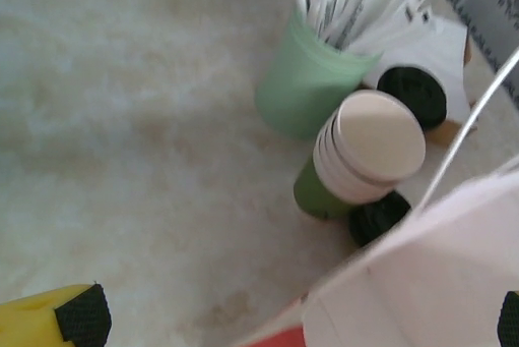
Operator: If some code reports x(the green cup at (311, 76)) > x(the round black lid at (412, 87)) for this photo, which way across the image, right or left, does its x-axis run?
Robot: left
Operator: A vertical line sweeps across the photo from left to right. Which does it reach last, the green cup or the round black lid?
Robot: the round black lid
